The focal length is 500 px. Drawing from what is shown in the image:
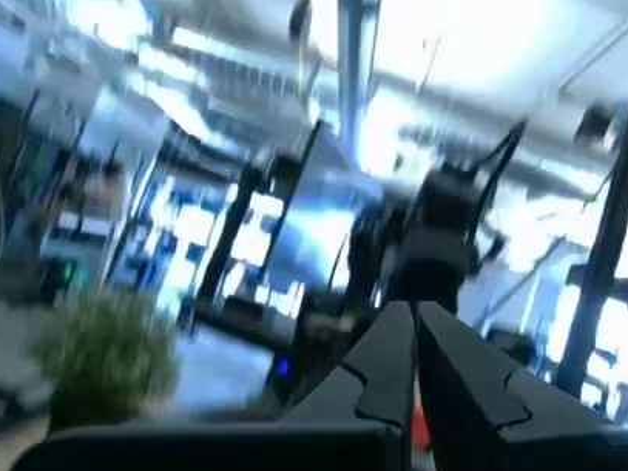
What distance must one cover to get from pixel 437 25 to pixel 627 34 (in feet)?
3.725

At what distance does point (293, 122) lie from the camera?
4770 mm

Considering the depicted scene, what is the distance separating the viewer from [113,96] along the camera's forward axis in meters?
4.867

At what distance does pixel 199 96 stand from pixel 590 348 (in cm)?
467.5

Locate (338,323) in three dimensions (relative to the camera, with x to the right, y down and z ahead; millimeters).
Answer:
(20, 68, 389)

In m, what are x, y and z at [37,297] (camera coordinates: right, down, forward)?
(-2.385, 0.536, 4.585)

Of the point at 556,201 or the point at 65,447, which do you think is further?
the point at 556,201

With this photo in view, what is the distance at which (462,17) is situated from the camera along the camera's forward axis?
9.981ft

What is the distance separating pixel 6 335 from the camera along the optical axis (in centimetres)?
375.7

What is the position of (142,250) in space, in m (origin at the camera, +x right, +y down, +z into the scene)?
(-1.602, 0.144, 4.900)

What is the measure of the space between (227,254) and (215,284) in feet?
0.294

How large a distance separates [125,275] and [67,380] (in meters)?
4.480

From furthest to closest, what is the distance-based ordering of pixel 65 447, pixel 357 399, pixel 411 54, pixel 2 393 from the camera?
1. pixel 411 54
2. pixel 2 393
3. pixel 357 399
4. pixel 65 447

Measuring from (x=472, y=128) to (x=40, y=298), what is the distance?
4006 millimetres

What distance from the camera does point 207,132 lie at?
5.107 m

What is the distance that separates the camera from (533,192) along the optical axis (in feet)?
14.208

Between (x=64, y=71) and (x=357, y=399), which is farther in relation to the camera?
(x=64, y=71)

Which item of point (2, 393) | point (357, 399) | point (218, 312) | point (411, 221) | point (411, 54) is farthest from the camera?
point (411, 54)

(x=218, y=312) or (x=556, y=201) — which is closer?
(x=218, y=312)

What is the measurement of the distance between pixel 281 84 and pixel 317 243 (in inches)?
129.74

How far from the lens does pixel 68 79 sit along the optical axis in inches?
185.83

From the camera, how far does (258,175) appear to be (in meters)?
1.431

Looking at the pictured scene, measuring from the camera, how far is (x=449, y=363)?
76mm
